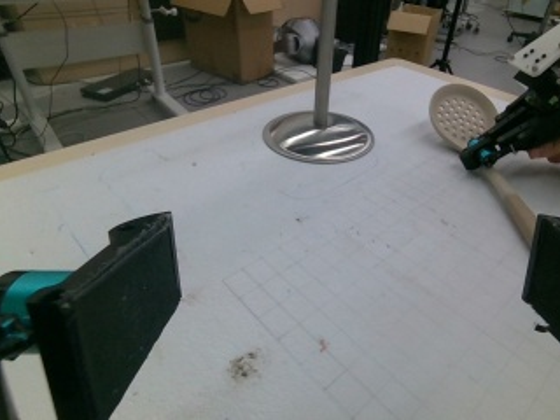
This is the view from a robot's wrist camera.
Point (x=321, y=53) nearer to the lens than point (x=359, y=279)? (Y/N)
N
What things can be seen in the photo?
Table, metal pole, perforated spoon, robot grippers, cardboard boxes, cables.
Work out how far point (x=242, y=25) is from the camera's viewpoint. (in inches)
Approx. 83.4 inches
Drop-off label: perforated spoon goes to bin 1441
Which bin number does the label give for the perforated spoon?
The label says the perforated spoon goes to bin 1441.
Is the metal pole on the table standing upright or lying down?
The pole is standing upright.
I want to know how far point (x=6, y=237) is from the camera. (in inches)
Approx. 13.6 inches
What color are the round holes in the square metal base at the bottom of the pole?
The base is round, without holes.
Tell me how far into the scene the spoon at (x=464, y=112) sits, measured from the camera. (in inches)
Approx. 19.2 inches
